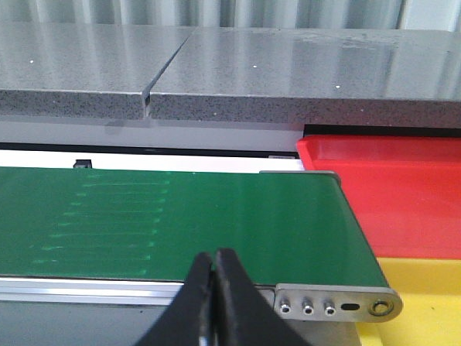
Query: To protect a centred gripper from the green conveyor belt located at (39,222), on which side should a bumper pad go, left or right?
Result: left
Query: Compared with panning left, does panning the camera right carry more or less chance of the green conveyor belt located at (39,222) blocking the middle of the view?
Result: less
